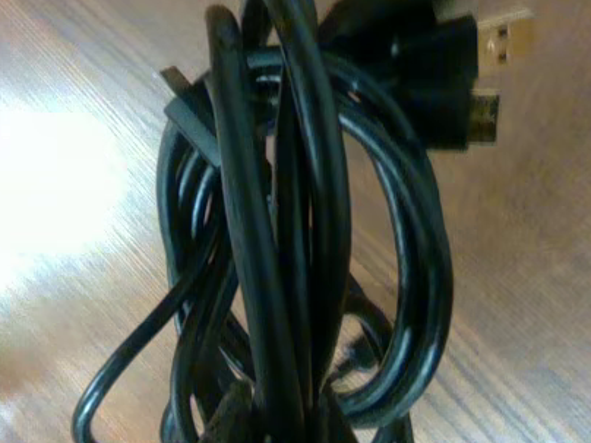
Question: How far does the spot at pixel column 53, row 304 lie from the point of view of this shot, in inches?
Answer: 12.2 in

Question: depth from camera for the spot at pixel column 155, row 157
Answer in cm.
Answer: 26.7 cm

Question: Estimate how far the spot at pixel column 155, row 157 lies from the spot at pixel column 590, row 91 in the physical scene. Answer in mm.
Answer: 210 mm

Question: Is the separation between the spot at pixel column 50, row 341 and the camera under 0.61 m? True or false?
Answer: true

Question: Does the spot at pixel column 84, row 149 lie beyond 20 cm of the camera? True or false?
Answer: true

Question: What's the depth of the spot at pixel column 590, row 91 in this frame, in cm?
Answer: 18.6 cm

